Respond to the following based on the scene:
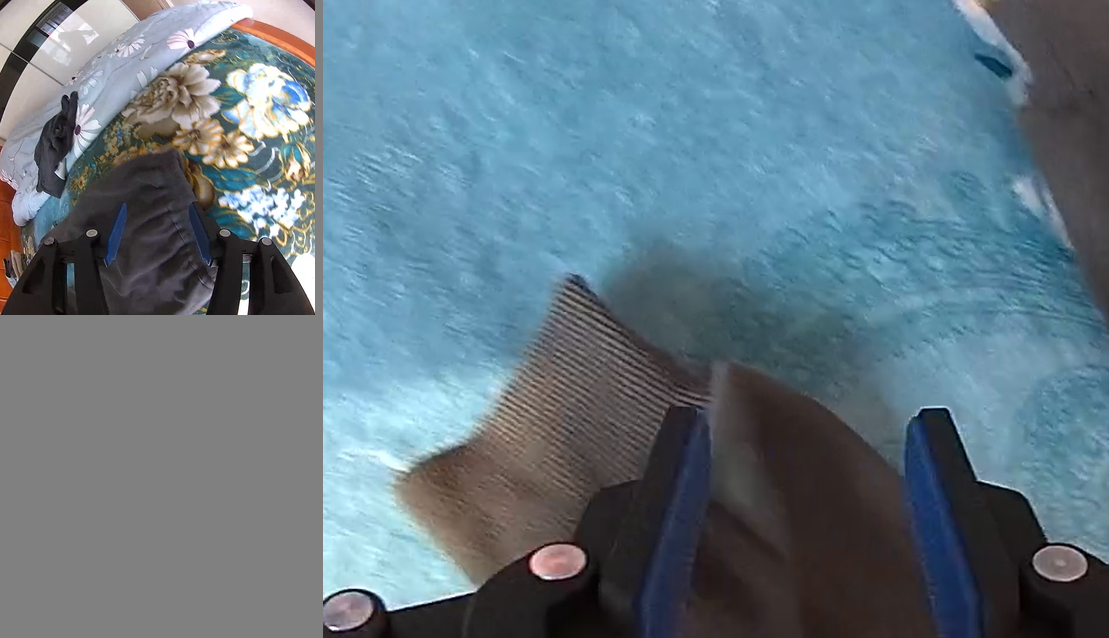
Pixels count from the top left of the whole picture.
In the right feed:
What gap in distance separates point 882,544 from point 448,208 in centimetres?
16.3

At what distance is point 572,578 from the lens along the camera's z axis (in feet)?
0.258

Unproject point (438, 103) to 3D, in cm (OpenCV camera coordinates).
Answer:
(-8.6, -6.3, 20.1)

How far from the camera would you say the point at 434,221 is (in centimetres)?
19.7

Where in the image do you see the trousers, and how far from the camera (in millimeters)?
[789, 585], 200 millimeters

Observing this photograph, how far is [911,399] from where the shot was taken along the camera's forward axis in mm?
239

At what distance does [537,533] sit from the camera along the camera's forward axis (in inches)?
6.99

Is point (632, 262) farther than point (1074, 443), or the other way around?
point (1074, 443)

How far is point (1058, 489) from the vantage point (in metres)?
0.254

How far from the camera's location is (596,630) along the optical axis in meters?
0.075

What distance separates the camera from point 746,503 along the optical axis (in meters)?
0.199

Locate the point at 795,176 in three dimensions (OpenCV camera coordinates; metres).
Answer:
(0.026, -0.048, 0.238)

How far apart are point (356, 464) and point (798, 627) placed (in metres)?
0.133

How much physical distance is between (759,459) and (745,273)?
0.060 metres

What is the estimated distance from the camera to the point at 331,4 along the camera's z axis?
190 mm

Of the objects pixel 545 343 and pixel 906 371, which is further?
pixel 906 371

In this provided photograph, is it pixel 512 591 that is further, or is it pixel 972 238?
pixel 972 238

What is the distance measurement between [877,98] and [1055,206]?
8.5 cm
